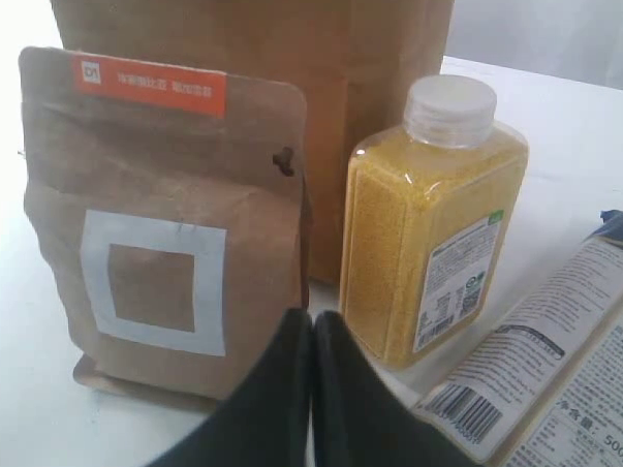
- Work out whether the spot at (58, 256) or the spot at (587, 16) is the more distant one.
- The spot at (587, 16)
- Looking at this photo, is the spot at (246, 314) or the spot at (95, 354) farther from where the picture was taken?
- The spot at (95, 354)
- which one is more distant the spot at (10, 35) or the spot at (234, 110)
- The spot at (10, 35)
